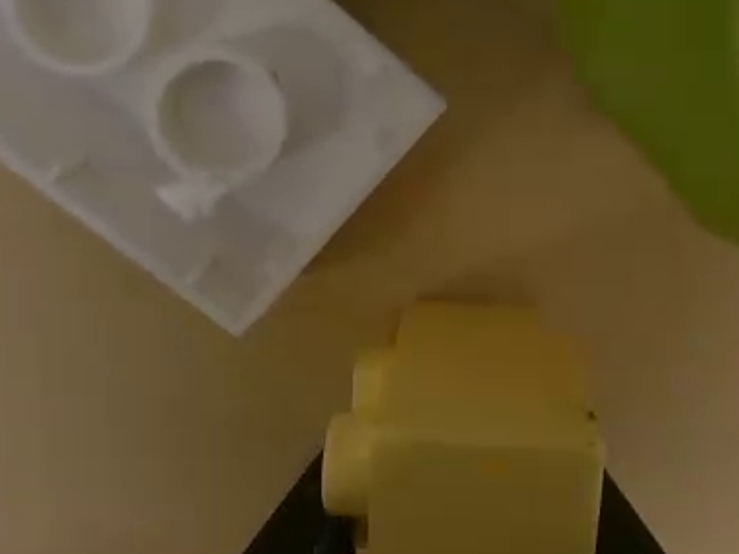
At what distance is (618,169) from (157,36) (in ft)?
0.178

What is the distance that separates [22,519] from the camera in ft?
0.342

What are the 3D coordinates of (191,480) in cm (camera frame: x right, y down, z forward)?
(-2.3, 2.6, 10.3)

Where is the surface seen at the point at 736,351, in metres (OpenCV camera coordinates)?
(0.048, 0.010, 0.097)

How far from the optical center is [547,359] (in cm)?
7.9

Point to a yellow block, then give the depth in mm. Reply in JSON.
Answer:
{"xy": [485, 523], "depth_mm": 65}

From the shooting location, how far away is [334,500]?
0.229ft

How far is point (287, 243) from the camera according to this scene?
0.261ft

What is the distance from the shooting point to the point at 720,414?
100 mm

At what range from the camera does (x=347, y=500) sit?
6.9 cm

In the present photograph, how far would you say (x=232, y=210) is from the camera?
78 millimetres

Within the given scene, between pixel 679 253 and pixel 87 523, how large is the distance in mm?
84

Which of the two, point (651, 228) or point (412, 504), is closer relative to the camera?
point (412, 504)

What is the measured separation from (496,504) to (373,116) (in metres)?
0.038

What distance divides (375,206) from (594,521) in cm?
4.4

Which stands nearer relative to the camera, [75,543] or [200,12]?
[200,12]

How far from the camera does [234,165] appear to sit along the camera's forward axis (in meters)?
0.077
